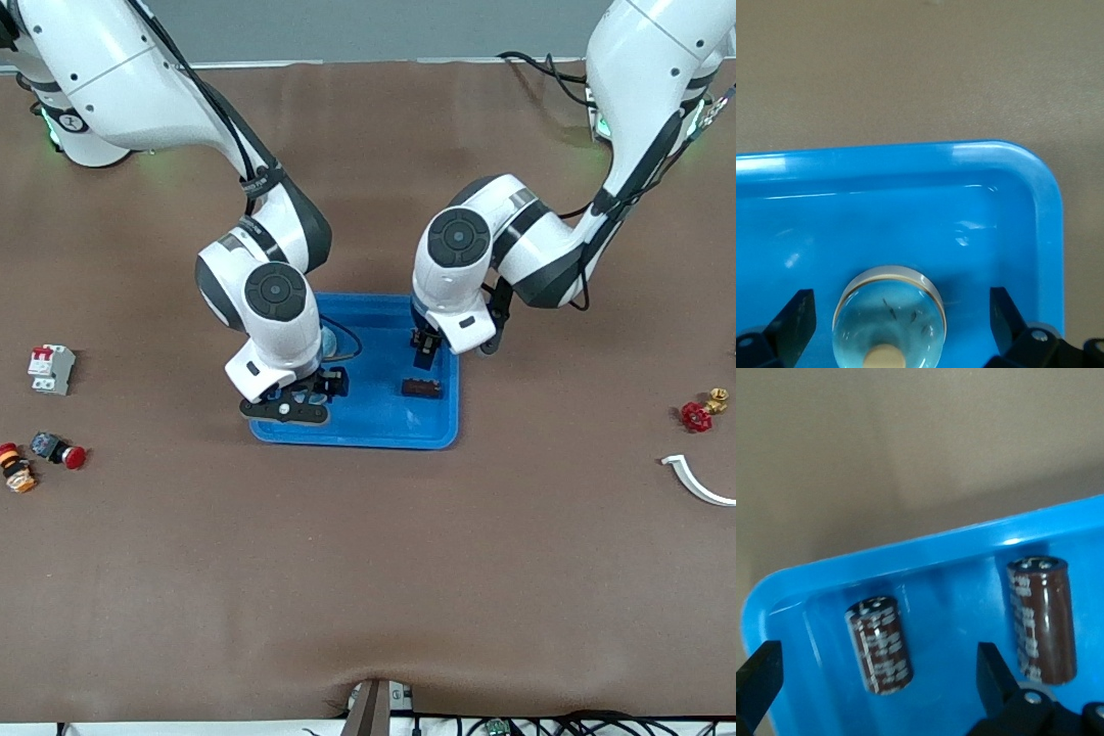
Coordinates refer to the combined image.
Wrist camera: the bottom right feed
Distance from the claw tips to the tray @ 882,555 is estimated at 52 mm.
